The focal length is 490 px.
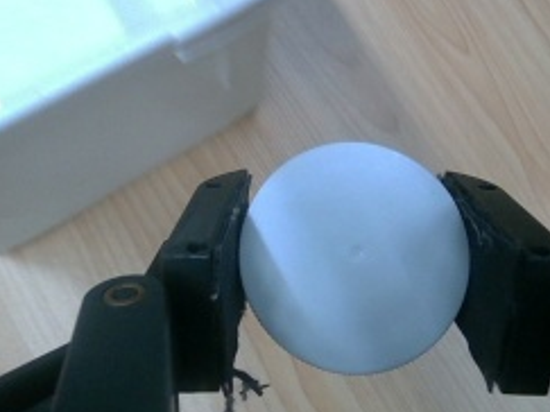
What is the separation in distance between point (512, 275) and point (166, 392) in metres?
0.050

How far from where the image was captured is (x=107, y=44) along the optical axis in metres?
0.263

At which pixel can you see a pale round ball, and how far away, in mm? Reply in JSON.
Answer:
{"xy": [354, 256], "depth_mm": 83}

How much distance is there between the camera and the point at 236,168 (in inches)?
10.04

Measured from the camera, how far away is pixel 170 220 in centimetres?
24.8

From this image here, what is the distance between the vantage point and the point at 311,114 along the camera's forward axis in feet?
0.860

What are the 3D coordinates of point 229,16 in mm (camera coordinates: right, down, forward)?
(-12, -52, 134)

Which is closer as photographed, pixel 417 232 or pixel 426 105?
pixel 417 232

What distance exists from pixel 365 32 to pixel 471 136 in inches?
3.27

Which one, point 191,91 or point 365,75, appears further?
point 365,75

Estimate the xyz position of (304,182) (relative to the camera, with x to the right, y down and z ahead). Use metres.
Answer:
(0.005, -0.004, 0.087)

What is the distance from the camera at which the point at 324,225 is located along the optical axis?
3.33 inches

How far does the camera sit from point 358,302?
82mm

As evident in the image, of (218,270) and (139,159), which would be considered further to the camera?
(139,159)

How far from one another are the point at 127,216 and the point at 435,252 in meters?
0.193

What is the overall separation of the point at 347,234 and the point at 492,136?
0.216 m

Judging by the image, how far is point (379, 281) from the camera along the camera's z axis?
0.082m

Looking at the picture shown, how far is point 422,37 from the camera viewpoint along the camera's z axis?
274mm
